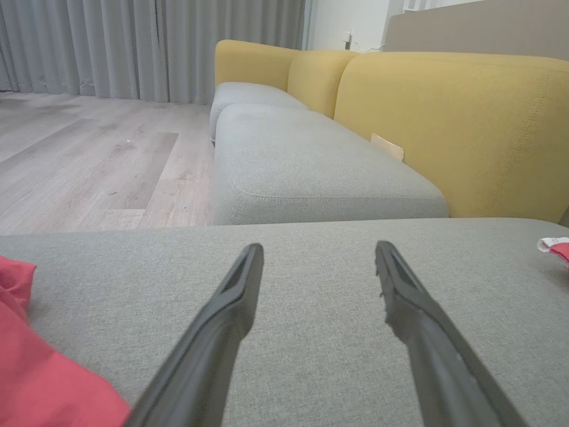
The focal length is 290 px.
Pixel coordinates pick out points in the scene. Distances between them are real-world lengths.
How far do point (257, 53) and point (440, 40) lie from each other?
5.718 feet

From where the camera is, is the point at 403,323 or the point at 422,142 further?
the point at 422,142

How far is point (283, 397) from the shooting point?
0.596ft

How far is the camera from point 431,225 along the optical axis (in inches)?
17.22

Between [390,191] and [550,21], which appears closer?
[390,191]

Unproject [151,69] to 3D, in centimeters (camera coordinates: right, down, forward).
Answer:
(-140.1, -152.4, 325.6)

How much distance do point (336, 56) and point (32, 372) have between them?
5.857 ft

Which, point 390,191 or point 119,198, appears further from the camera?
point 119,198

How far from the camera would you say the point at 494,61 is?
2.198ft

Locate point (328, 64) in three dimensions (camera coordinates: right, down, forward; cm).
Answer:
(24.9, -83.4, 162.5)

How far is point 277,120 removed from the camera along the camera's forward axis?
3.628 ft

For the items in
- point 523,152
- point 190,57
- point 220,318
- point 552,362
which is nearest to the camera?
point 220,318

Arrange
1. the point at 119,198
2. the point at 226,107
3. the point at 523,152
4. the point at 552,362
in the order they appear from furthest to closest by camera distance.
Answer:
the point at 226,107 > the point at 119,198 > the point at 523,152 > the point at 552,362

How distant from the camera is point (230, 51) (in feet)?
8.416

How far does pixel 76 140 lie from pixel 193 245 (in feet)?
6.451

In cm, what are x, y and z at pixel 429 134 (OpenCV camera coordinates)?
(43.4, -23.7, 83.2)

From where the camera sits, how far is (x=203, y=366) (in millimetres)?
61

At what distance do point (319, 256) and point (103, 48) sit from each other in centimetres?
375.2

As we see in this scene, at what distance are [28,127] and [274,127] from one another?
6.338 feet

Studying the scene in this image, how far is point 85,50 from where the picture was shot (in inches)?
121.66

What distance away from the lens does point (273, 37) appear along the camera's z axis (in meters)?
3.351

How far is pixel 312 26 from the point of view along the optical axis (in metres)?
3.010

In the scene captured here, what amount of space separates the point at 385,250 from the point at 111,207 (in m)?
1.277
